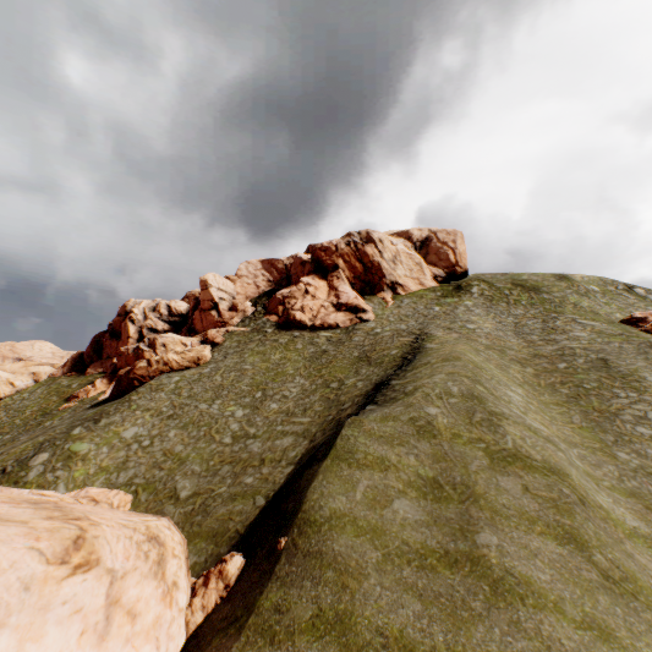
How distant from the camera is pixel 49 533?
33.5 feet

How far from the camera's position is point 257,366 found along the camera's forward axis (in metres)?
41.3

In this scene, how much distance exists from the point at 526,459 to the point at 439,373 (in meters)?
8.66

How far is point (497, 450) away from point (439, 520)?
5.15 meters

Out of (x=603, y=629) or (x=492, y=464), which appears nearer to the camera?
(x=603, y=629)

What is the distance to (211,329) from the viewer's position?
5317cm

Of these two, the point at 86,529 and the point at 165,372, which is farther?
the point at 165,372

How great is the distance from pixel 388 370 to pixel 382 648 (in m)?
23.8

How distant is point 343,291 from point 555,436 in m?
36.2

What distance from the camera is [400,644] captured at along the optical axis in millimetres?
9248

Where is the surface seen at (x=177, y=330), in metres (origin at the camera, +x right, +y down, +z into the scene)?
(-24.48, 0.93, 63.44)

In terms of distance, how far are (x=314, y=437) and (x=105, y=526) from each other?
15796 mm

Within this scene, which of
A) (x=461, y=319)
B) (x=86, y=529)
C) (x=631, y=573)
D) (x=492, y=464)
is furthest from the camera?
(x=461, y=319)

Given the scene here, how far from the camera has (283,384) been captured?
37037 millimetres

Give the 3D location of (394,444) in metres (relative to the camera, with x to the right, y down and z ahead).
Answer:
(3.00, 5.29, 17.25)

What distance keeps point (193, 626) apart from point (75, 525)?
5.10 m

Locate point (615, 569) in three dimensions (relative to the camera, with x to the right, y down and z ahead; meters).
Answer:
(9.19, 7.77, 12.49)

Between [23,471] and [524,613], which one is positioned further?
[23,471]

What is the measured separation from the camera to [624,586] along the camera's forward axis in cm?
1198

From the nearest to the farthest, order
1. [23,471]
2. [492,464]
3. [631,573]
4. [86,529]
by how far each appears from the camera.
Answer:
[86,529], [631,573], [492,464], [23,471]

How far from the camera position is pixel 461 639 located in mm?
9354

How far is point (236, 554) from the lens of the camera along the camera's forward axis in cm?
1467

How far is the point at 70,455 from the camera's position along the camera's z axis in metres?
28.3
